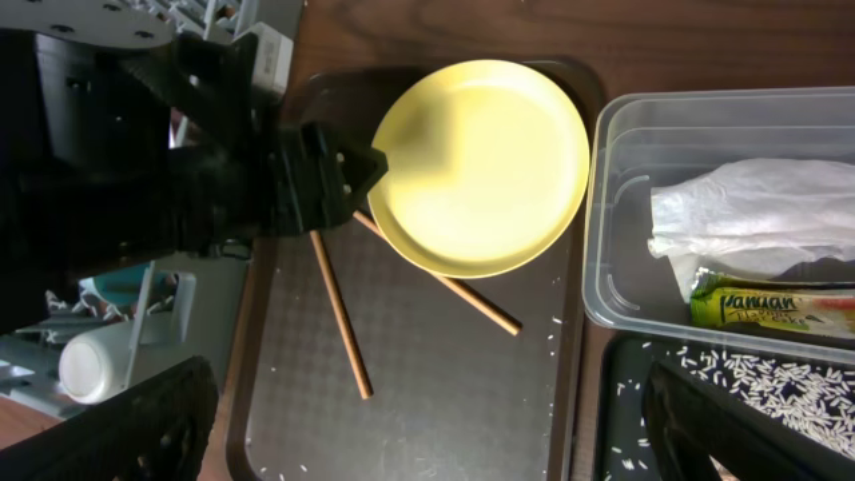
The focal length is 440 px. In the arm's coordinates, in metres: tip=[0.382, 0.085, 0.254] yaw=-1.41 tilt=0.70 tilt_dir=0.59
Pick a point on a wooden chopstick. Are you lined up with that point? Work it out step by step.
Wooden chopstick: at (470, 295)
Going straight down, the gripper lands at: (535, 346)
Offset right in the image ≈ -0.049 m
Offset up in the image ≈ 0.038 m
Image right, in the arm's axes = (cos(yaw), sin(yaw)) = (cos(-1.41), sin(-1.41)) = (0.160, -0.987)
Image up, in the arm's axes = (-sin(yaw), cos(yaw)) = (0.987, 0.160)
Move = offset right × image right + offset up × image up = -0.049 × (0.160, -0.987) + 0.038 × (0.987, 0.160) = (0.030, 0.054) m
Goal = tip + move = (0.382, 0.085) + (0.030, 0.054) = (0.412, 0.139) m
Distance to move = √(0.030² + 0.054²) = 0.062 m
Lined up (within 0.02 m)? 0.062 ≥ 0.02, so no
